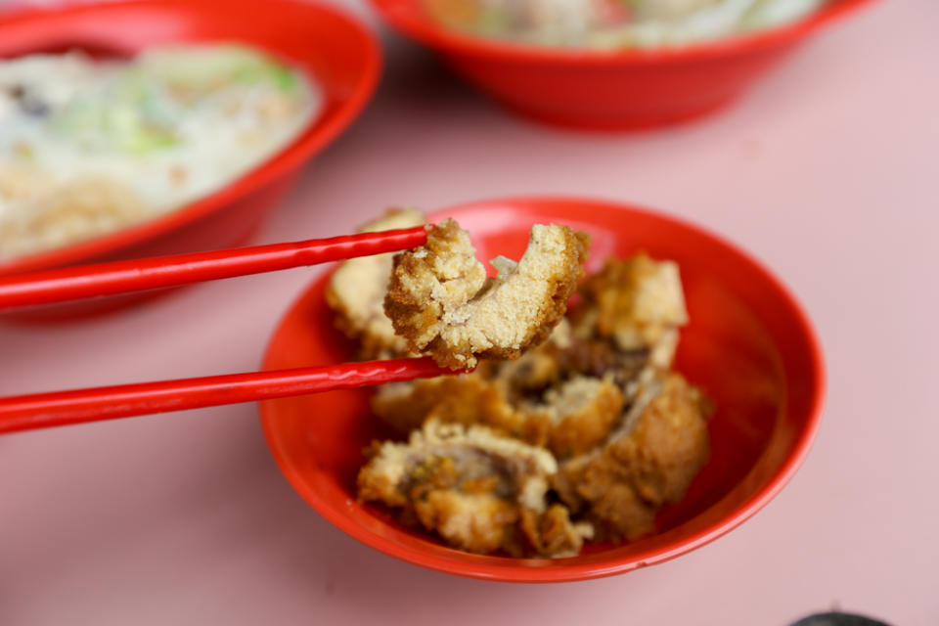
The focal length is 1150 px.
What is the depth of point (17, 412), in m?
0.243
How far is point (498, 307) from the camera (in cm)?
25.8
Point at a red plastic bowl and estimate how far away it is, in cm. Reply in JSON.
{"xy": [710, 355], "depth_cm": 32.8}
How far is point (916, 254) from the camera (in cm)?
38.7
